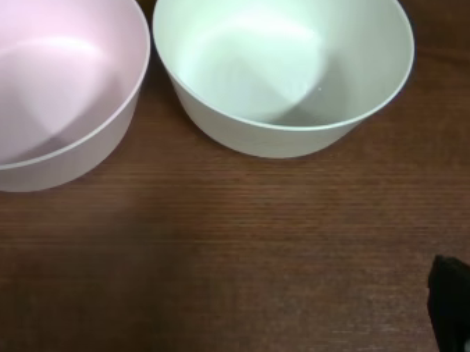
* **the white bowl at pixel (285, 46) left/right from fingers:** right by 5.4 cm
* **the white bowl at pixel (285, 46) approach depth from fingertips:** 18.4 cm
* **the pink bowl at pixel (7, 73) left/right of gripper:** left
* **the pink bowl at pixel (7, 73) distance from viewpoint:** 24.4 cm
